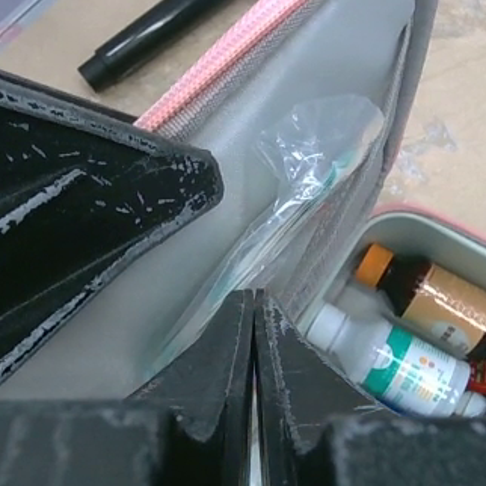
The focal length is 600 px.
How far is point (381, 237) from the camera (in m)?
0.39
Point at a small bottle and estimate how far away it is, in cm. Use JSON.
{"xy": [456, 314], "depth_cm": 37.4}
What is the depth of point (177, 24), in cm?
49.7
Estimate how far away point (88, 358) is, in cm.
15.2
